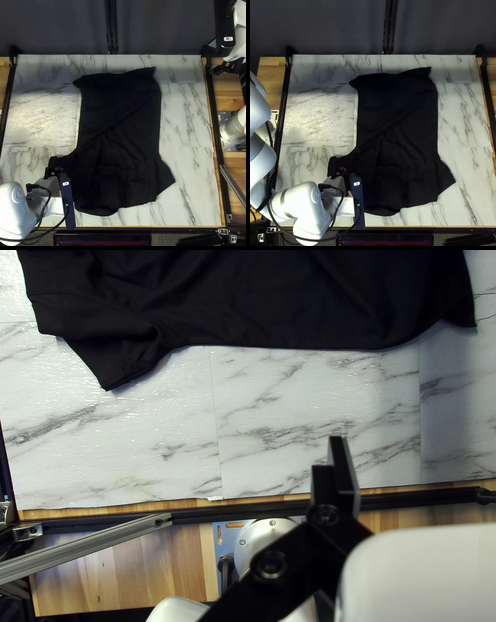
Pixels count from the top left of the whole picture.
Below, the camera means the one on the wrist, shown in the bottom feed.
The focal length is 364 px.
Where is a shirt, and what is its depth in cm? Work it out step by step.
Position in the image: (283, 298)
Opposite edges: (37, 320), (474, 320)
Size in the image = 474 - 37 = 437 px
Actual size ≈ 61.1 cm
Depth = focal length × actual size / size in the image = 364 × 61.1 / 437 = 50.9 cm
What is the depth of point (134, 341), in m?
0.515
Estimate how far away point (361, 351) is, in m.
0.534
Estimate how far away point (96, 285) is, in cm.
49.7
